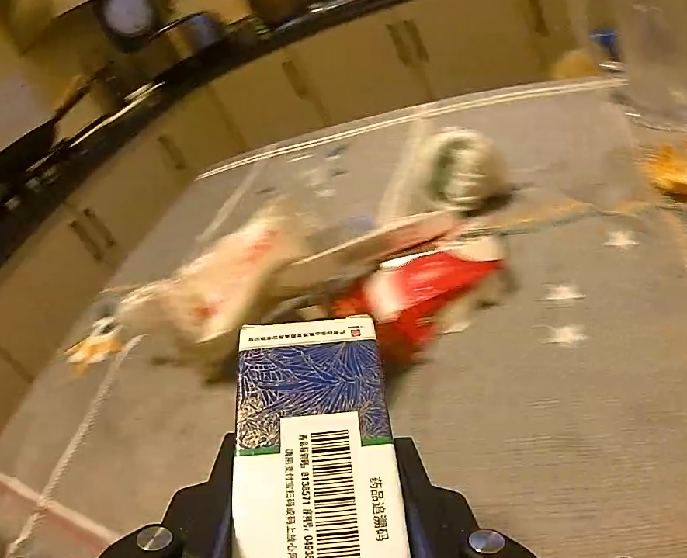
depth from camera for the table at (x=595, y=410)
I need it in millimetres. Around 182 mm.
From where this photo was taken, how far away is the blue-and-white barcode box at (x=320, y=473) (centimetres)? It's 9.0 cm away.
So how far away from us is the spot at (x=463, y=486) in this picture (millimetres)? That's 182 mm.
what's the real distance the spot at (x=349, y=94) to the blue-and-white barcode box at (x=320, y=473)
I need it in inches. It comes to 60.2 in.
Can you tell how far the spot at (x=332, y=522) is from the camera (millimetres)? 83 mm, roughly.
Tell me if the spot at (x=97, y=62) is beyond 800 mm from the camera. Yep
